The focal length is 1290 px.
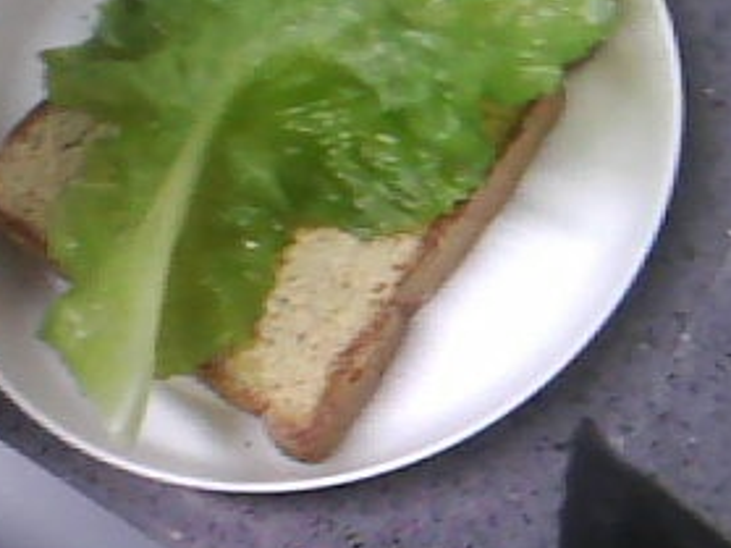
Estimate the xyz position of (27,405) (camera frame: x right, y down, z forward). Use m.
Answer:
(-0.078, 0.030, 0.293)

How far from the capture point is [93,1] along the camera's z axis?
351 millimetres

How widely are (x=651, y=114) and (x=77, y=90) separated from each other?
0.13 m

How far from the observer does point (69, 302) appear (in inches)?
10.44

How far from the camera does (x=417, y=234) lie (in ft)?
0.94

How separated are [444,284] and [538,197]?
0.098 feet

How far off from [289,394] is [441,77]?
0.07 metres

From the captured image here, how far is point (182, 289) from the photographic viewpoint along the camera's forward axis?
274mm

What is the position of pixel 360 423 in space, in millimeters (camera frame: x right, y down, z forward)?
(-1, 33, 288)

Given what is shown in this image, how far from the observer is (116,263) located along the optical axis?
273 mm

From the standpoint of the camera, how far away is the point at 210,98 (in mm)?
289

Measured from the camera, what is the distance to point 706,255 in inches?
11.71

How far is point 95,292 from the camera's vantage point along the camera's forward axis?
267mm

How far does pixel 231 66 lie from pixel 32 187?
2.39 inches

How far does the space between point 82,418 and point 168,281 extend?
0.05m

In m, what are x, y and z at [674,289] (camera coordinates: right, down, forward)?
(0.067, 0.003, 0.296)

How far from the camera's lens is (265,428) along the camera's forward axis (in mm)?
290

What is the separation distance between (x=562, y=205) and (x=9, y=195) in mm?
132
